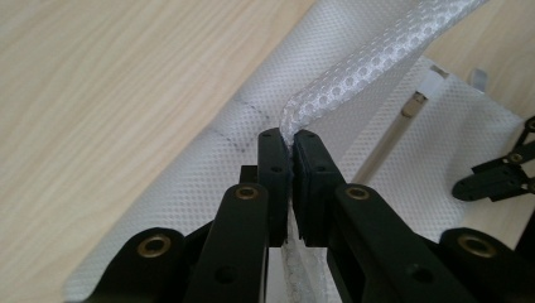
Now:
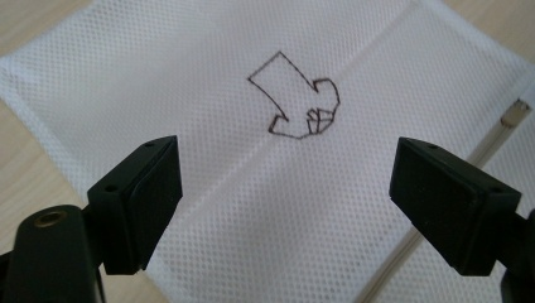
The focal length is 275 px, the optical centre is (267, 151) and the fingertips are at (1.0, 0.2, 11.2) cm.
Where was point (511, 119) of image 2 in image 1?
[409, 110]
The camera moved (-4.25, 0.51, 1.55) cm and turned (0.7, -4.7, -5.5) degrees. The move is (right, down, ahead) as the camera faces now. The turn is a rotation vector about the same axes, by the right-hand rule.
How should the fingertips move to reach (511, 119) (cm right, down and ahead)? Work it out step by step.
In image 1: (409, 110)
Lens distortion: small
Without the rotation = (409, 110) rotated by (-0.7, 4.7, 5.5) degrees = (442, 127)
Parallax in x = 442 − 511 = -69 px
Pixels from centre = 442 − 267 = 175 px
Depth = (focal length × move right − pixels from centre × move ahead) / parallax = (275 × (-4.25) − 175 × 1.55) / (-69) = (-1168.75 − 271.25) / (-69) = -1440 / (-69) = 20.9 cm
Right of the camera ≈ 18.7 cm
Down from the camera ≈ -2.5 cm
From the fingertips = (right, down, depth) − fingertips = (18.7, -2.5, 20.9) − (1.0, 0.2, 11.2) = (17.7, -2.7, 9.7) cm
Between the fingers? no
